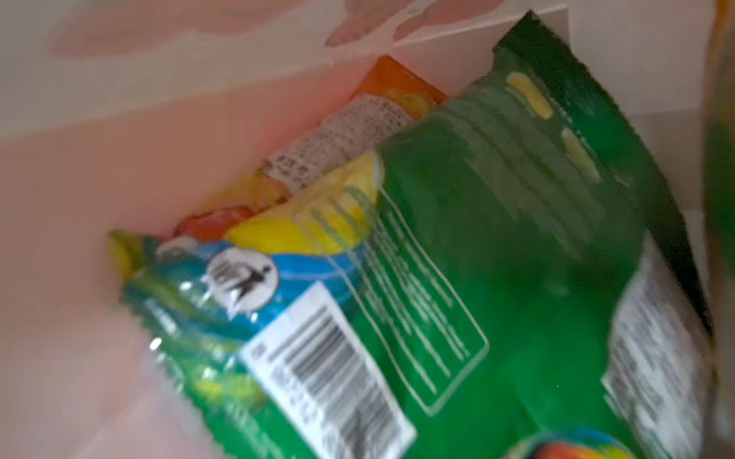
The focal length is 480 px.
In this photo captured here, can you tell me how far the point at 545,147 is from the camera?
5.19 inches

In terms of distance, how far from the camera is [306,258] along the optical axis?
93 mm

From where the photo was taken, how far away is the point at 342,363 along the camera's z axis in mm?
89

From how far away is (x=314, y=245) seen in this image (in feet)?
0.310
